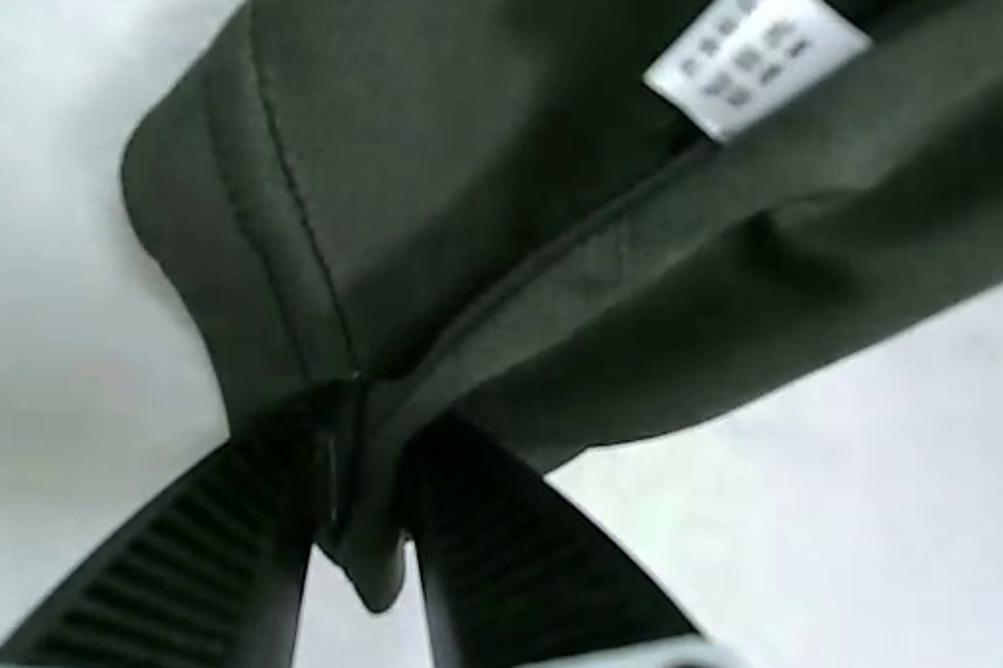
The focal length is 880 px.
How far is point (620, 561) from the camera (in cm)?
9.0
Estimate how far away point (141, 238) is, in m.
0.115
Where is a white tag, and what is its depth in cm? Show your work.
Location: (752, 49)
Endpoints: (705, 11), (794, 96)
Size in the image = sqrt((794 - 705)^2 + (96 - 11)^2) = 123 px
Physical size ≈ 1.5 cm
Depth = focal length * physical size / size in the image = 880 * 1.5 / 123 = 10.7 cm
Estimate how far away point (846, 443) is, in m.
0.128
